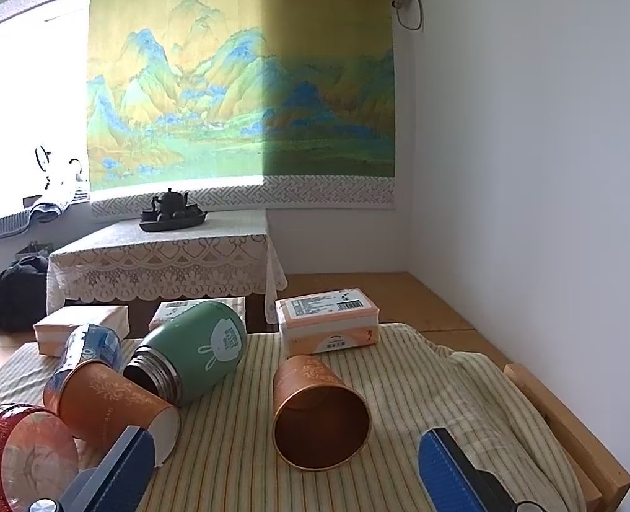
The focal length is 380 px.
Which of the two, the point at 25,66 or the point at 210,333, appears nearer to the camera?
the point at 210,333

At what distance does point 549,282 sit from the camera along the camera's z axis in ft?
2.925

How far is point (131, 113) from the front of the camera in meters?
1.582

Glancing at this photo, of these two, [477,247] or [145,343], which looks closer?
[145,343]

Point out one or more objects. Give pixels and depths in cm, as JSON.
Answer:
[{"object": "toppled orange cup", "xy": [321, 421], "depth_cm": 28.5}]

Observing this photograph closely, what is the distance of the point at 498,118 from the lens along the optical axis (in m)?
1.082

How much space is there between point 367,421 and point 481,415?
132 mm

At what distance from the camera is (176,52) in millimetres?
1541

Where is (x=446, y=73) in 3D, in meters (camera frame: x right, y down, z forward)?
(0.539, -0.763, 1.375)

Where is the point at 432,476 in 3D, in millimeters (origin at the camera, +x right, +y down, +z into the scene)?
(34, 60, 91)

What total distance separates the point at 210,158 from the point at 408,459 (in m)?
1.653

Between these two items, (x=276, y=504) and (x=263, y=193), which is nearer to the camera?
(x=276, y=504)

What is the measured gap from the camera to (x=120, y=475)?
0.073m

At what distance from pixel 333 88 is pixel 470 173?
77.5 cm

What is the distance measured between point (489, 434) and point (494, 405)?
0.316 feet

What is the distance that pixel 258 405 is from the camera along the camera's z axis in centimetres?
33.3

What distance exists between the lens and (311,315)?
1.400ft

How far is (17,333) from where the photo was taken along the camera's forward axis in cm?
113.8
